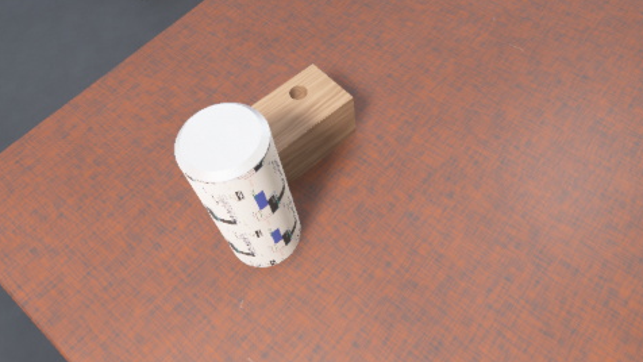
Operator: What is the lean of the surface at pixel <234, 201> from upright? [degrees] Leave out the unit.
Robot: 0
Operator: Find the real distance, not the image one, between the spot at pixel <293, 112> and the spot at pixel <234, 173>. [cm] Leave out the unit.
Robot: 13.1
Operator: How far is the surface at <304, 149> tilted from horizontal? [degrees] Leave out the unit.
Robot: 90
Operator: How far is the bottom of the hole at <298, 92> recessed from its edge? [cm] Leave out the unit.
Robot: 1.2
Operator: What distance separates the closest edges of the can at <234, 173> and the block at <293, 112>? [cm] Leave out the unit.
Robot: 1.6
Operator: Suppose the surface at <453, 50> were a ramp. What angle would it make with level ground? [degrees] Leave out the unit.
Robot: 0
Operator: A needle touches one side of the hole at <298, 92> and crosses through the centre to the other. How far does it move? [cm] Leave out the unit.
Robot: 1.5
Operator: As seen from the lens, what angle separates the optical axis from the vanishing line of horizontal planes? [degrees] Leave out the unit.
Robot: 60
